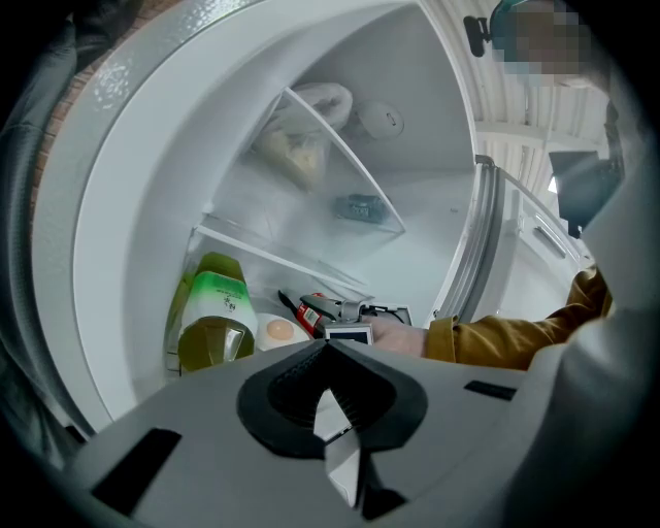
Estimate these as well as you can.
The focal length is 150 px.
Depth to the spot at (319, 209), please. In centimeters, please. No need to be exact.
Depth: 53 cm.
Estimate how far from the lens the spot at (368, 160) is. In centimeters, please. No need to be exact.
Around 47 cm.
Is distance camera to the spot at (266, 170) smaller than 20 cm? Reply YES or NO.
NO.
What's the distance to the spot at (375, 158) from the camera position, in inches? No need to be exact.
It's 18 in away.
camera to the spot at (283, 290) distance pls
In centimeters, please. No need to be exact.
Roughly 51 cm from the viewpoint.
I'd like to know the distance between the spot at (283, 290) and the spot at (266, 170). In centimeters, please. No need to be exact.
They're about 38 cm apart.
